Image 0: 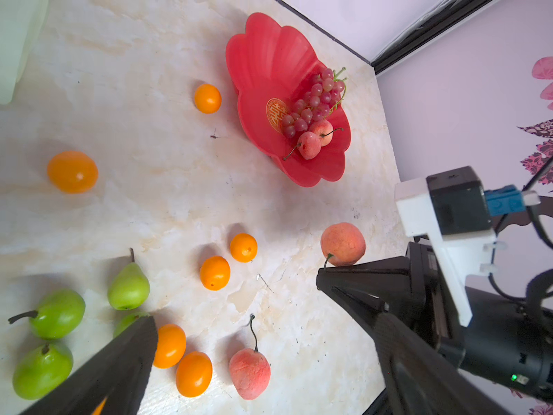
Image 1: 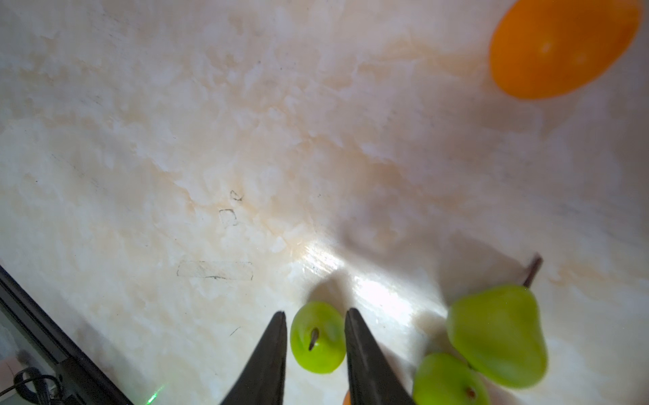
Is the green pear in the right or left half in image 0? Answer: Left
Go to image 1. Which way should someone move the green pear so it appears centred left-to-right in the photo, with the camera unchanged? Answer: Left
